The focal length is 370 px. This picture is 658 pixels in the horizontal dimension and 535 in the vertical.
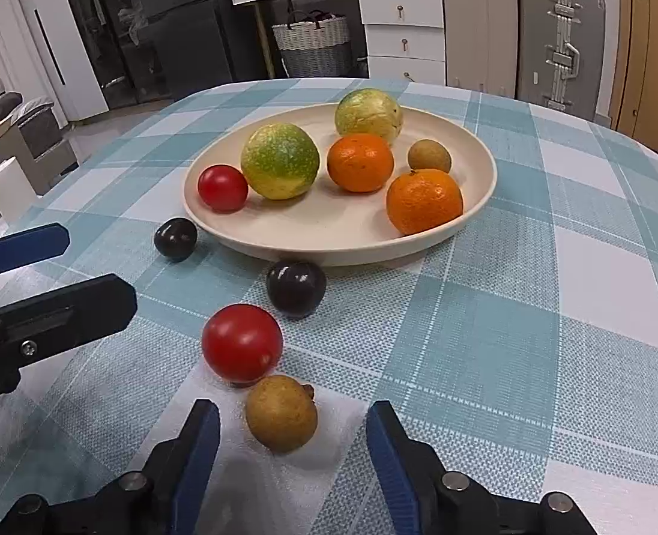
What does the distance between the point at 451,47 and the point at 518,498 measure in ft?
5.449

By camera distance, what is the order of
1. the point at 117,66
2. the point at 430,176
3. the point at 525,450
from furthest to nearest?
the point at 117,66
the point at 430,176
the point at 525,450

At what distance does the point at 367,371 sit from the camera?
14.2 centimetres

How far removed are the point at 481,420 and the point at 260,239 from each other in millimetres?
148

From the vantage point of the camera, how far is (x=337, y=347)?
5.99 inches

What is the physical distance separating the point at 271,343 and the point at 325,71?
1845 millimetres

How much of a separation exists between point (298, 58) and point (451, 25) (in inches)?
29.46

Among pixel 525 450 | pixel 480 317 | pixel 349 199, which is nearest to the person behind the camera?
pixel 525 450

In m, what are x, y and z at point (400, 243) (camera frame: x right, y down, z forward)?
(0.031, -0.011, 0.156)

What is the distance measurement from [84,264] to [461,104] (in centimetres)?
39.6

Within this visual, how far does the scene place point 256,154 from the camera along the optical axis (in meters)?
0.205

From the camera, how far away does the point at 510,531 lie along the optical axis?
0.190 ft

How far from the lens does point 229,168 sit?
0.720ft

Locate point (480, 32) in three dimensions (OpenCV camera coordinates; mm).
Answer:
(642, -992, 1205)

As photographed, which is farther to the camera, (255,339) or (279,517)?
(255,339)

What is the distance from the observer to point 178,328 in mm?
168

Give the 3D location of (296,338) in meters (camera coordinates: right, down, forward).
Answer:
(-0.014, 0.031, 0.157)

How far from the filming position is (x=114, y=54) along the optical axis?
2.029 meters

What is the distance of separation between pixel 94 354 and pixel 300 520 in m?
0.135

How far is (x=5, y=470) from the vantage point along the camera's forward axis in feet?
0.356

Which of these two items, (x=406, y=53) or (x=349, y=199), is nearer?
(x=349, y=199)

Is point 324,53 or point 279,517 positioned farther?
point 324,53

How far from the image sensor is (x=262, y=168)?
0.205 metres
